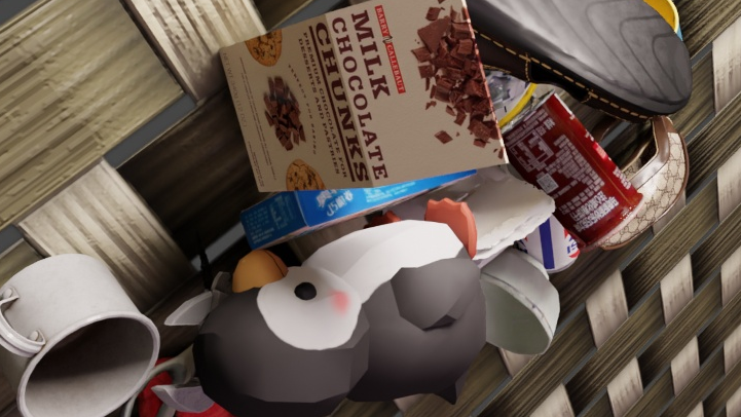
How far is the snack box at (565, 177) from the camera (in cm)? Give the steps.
Endpoints: (524, 118), (618, 227)
Actual span ≈ 12.1 cm
Span in pixels = √((618 − 524)² + (227 − 118)²) = 144 px
Focal length ≈ 940 px
Depth = focal length × actual span ÷ span in pixels = 940 × 12.1 ÷ 144 = 79.0 cm
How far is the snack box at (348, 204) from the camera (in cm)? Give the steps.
Endpoints: (249, 244), (476, 171)
Actual span ≈ 17.4 cm
Span in pixels = √((476 − 249)² + (244 − 171)²) = 238 px
Depth = focal length × actual span ÷ span in pixels = 940 × 17.4 ÷ 238 = 68.7 cm
